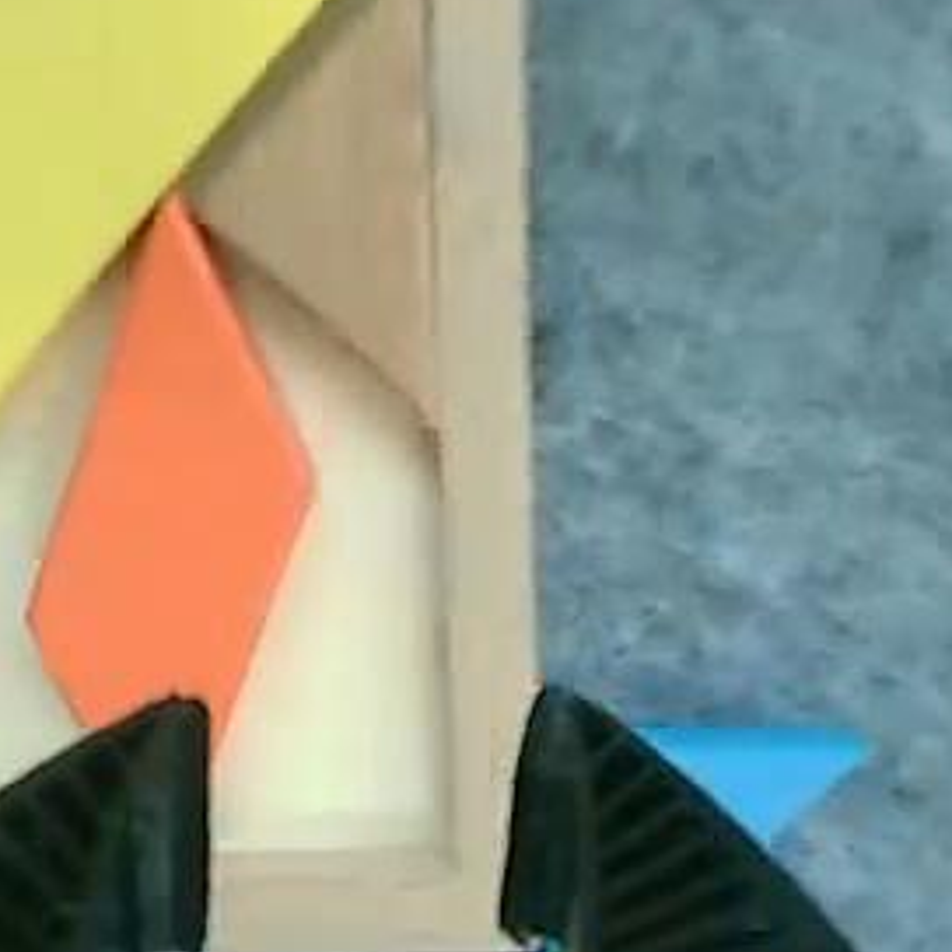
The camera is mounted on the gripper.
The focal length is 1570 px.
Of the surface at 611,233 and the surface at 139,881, the surface at 139,881 is higher.
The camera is 7in above the tabletop.
